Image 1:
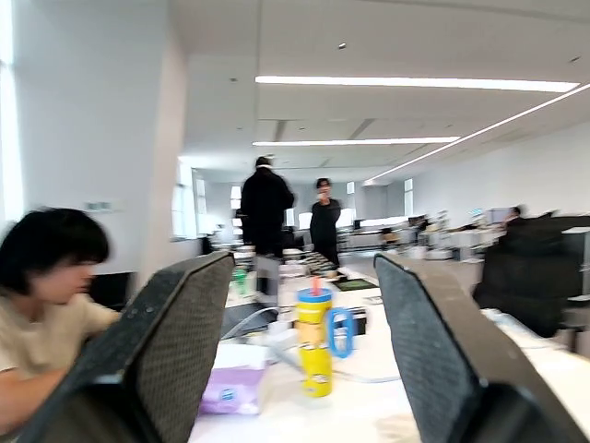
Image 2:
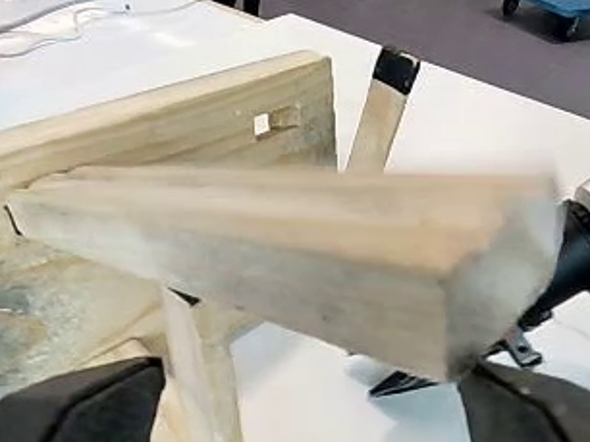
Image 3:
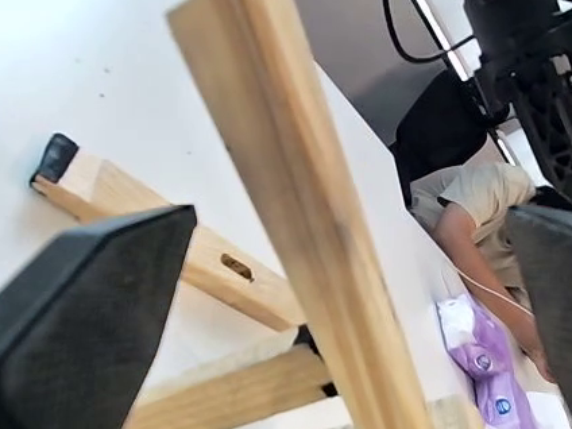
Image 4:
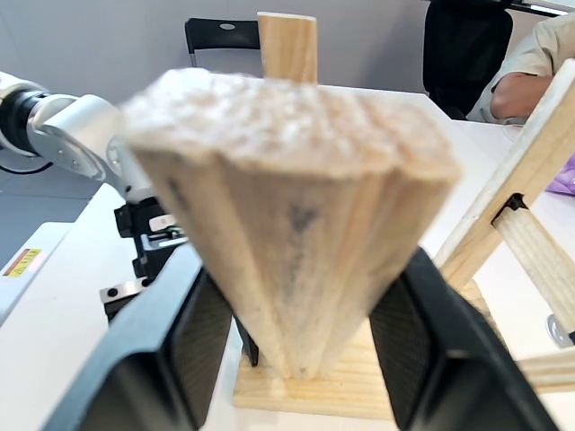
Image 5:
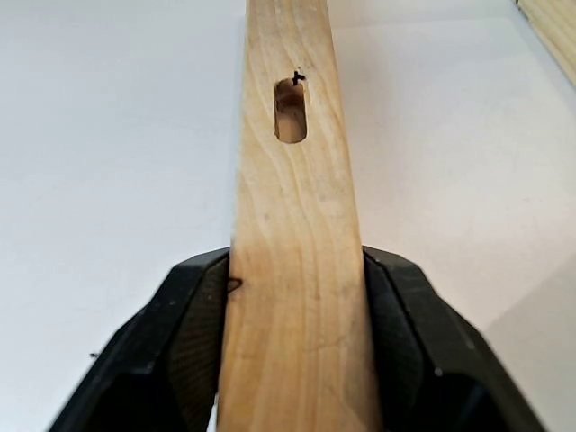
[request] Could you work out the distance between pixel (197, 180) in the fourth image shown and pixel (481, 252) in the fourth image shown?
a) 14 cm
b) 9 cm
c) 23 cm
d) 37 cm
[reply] c)
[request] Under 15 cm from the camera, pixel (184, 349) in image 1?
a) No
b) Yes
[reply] b)
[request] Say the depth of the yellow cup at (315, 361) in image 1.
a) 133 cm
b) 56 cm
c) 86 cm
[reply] b)
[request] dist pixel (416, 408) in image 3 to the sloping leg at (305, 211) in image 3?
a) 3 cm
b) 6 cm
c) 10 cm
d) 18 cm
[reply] b)
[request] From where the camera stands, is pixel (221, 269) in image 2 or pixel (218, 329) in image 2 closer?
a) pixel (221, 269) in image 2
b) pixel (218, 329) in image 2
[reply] a)
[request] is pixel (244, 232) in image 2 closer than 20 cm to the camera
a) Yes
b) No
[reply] a)
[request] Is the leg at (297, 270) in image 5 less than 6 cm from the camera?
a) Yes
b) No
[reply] b)
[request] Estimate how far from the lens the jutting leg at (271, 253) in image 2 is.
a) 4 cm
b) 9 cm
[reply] b)
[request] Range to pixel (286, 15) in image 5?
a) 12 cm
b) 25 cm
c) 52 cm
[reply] a)
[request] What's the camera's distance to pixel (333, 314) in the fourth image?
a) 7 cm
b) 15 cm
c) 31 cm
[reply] a)
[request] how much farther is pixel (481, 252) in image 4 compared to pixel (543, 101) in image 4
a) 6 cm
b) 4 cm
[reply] a)
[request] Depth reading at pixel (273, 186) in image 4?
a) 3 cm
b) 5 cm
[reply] b)
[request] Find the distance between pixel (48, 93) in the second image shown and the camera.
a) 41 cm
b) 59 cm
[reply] b)
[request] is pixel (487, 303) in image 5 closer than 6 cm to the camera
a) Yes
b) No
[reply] b)
